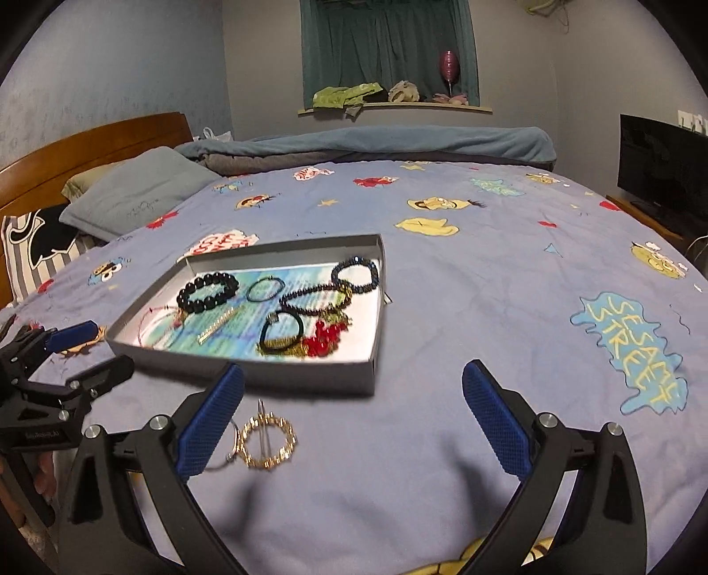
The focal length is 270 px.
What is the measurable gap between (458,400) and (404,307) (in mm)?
109

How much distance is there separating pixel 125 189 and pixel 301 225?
0.821 meters

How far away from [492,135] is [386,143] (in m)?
0.467

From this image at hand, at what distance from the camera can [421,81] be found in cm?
205.8

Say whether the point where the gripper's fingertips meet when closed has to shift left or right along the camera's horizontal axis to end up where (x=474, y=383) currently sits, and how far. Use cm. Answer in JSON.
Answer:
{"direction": "right", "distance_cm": 4.9}

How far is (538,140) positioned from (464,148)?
1.170ft

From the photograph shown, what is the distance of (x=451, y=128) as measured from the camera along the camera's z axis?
0.973 metres

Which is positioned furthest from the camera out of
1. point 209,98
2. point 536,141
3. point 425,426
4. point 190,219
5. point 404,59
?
point 404,59

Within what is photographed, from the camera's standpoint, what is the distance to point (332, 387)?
17.0 cm

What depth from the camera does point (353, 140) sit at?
1039mm

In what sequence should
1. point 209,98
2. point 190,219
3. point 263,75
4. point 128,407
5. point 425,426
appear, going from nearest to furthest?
point 425,426
point 128,407
point 190,219
point 209,98
point 263,75

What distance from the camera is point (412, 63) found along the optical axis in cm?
196.6

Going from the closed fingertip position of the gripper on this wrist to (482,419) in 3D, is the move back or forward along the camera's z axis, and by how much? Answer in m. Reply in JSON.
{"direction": "back", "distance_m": 0.041}

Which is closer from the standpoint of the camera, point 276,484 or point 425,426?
point 276,484

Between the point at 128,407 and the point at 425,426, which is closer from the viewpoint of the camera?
the point at 425,426

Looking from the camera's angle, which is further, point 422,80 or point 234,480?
point 422,80

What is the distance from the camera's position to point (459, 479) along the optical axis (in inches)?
4.30

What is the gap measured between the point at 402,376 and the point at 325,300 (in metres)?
0.122

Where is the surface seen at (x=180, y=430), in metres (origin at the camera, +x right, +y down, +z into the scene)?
(-0.050, 0.042, 0.061)

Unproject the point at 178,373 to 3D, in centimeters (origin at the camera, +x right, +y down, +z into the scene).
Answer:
(-15.1, 7.3, 19.6)

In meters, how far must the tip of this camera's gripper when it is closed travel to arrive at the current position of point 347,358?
0.076

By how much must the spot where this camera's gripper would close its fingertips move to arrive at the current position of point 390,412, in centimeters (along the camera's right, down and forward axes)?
(2.4, 4.0, 2.8)

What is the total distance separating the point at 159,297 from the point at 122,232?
55.4 centimetres

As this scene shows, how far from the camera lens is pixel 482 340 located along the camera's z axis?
0.196 metres

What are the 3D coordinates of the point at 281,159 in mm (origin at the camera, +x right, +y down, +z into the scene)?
(-301, -576, 1073)

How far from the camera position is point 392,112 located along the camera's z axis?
6.117 ft

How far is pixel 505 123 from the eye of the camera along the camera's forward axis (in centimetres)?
168.7
